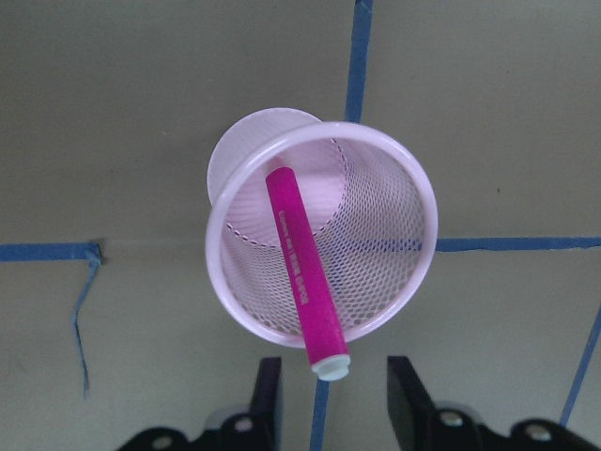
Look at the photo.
how far do I still have to push forward to be even with the pink pen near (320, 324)
Approximately 0.011m

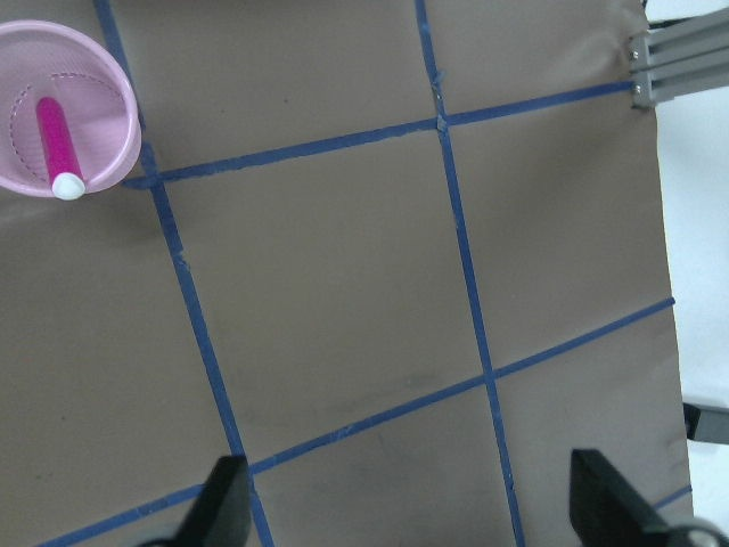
how far do I still have to push forward to be even with the pink pen
Approximately 0.127m

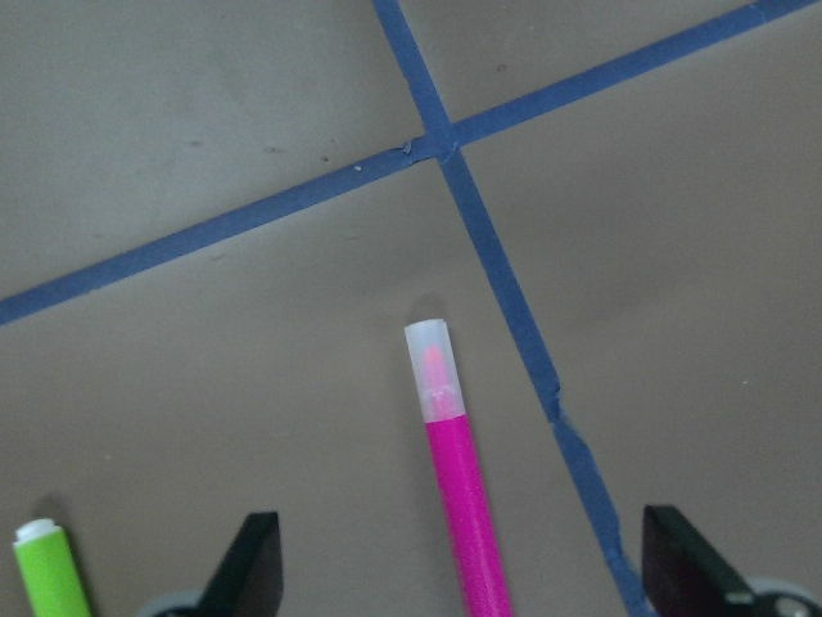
how far do I still have to push forward to be even with the pink pen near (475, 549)
Approximately 0.040m

